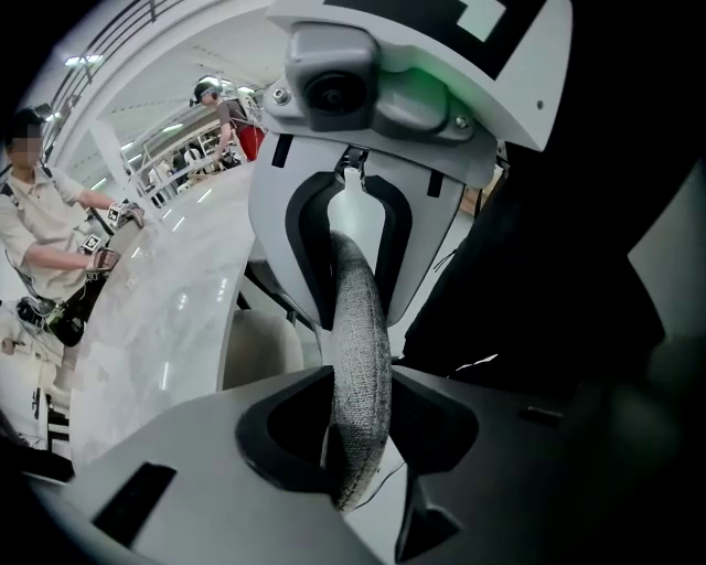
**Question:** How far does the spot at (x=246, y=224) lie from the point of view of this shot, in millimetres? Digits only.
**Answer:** 264

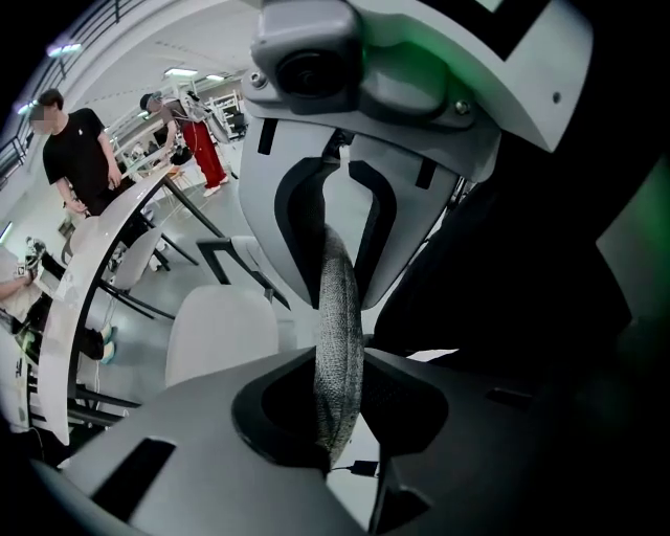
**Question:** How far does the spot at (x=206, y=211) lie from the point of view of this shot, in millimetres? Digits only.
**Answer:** 1520

